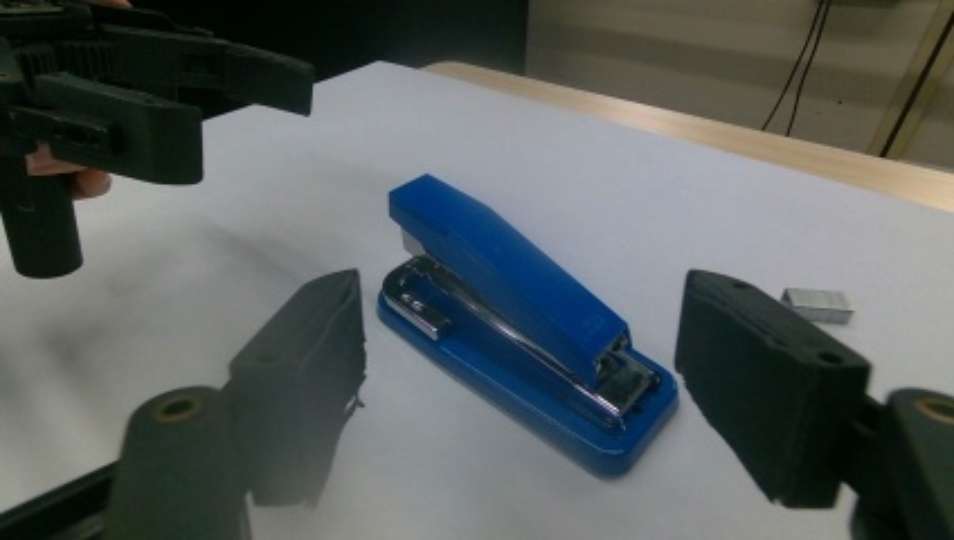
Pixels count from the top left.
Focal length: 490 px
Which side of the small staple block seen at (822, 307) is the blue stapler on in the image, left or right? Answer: left
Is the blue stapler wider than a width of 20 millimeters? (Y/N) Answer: Y
